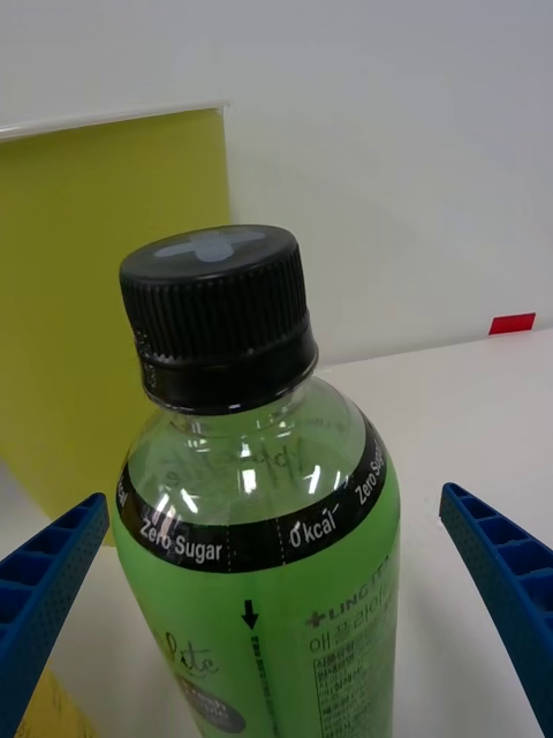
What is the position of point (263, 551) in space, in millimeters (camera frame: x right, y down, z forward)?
(-2, 30, 74)

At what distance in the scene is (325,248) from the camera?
1.281ft

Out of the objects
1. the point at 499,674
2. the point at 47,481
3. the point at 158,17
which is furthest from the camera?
the point at 158,17

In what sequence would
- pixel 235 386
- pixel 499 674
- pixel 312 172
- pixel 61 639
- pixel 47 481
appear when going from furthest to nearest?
pixel 312 172
pixel 47 481
pixel 61 639
pixel 499 674
pixel 235 386

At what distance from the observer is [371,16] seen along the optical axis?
0.308 metres

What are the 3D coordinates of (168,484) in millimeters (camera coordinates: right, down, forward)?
(-19, 21, 82)

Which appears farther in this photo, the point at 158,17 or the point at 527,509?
the point at 158,17

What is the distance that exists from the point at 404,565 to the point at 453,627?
0.126 feet

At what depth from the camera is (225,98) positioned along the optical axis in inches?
12.80

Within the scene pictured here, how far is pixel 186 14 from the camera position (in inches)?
11.71

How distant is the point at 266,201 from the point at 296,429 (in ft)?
1.047

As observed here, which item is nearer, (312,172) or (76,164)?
(76,164)

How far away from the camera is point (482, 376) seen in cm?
39.2

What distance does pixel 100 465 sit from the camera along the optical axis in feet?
0.828

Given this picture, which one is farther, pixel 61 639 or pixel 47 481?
pixel 47 481

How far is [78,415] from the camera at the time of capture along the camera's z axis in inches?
9.10

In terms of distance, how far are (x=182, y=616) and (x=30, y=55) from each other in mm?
368

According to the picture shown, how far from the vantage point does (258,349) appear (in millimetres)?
71

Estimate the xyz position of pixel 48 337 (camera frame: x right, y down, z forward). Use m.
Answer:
(-0.102, -0.015, 0.204)

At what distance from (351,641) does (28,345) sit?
0.183 metres

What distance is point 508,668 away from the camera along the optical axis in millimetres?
200

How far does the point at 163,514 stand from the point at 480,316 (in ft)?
1.408

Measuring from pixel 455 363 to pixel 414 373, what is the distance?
41 mm
